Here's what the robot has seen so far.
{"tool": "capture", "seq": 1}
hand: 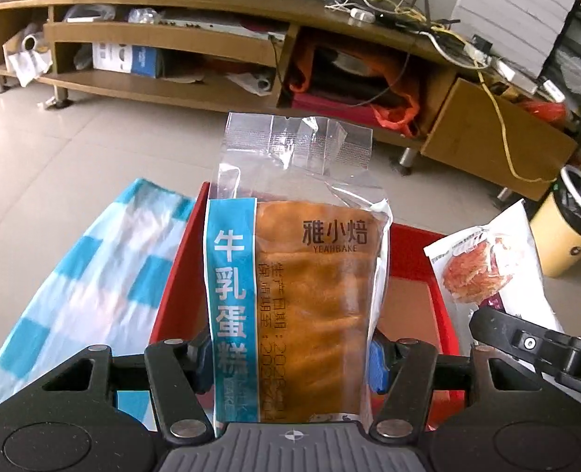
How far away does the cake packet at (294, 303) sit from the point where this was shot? 117 mm
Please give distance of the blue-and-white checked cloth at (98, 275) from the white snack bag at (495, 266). 325 mm
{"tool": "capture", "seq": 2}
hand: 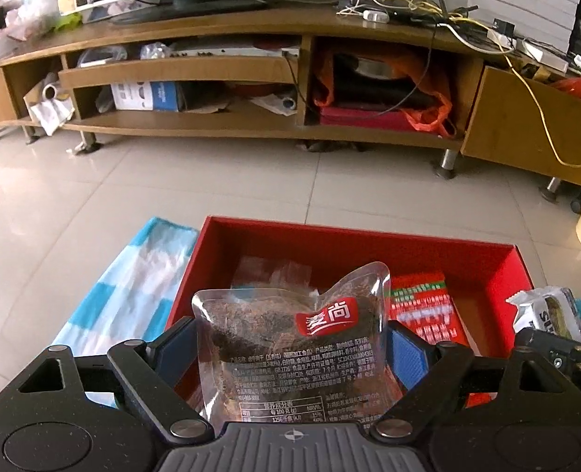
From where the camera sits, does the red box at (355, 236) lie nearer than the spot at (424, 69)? yes
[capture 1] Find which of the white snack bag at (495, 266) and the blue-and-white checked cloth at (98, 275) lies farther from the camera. the blue-and-white checked cloth
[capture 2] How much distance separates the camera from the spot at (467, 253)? 288 mm
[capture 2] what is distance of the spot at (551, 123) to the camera 626 mm
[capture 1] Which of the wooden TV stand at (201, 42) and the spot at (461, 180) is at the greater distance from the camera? the spot at (461, 180)
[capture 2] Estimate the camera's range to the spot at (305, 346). 126 mm
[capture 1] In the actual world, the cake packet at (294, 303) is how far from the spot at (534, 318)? 122 mm
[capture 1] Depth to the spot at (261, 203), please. 120 mm
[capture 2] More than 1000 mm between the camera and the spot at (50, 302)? no
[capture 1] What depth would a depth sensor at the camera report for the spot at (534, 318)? 139 mm
